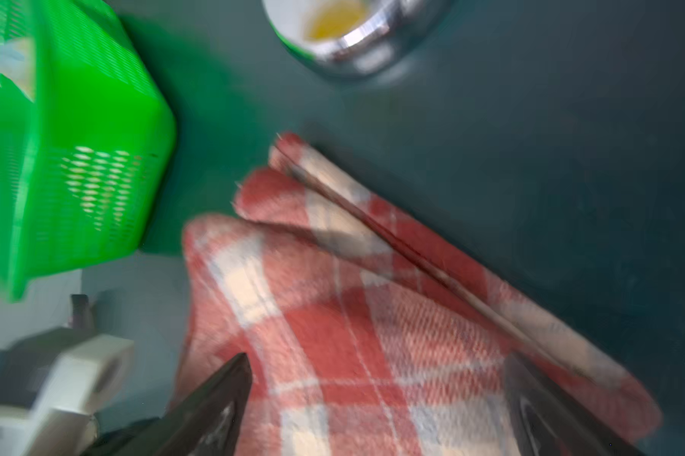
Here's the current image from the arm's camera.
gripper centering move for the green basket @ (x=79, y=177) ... Left 10.3 inches, then up 0.8 inches
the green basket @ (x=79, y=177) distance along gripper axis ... 6.3 inches
